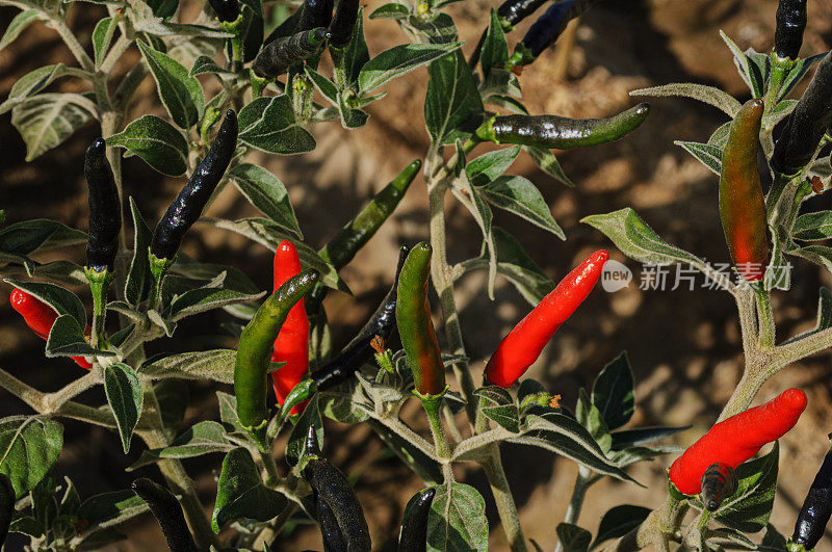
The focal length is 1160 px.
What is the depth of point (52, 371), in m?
0.522
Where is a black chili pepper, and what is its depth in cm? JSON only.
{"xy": [562, 128], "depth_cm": 38.0}
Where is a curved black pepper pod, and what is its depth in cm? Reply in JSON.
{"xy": [196, 191], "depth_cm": 34.7}
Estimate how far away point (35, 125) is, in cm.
46.0
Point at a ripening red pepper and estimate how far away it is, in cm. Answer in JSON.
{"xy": [290, 330], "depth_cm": 38.7}
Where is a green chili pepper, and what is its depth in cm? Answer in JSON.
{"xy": [745, 194], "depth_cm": 33.9}
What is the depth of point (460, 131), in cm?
40.5
